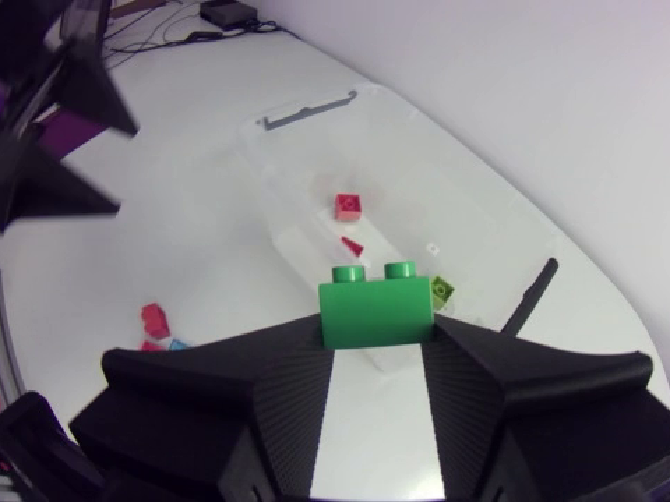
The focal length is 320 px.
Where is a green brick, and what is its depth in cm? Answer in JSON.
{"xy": [374, 311], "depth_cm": 9.1}
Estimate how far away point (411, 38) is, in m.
0.571
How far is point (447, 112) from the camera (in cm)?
62.4
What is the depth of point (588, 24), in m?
0.334
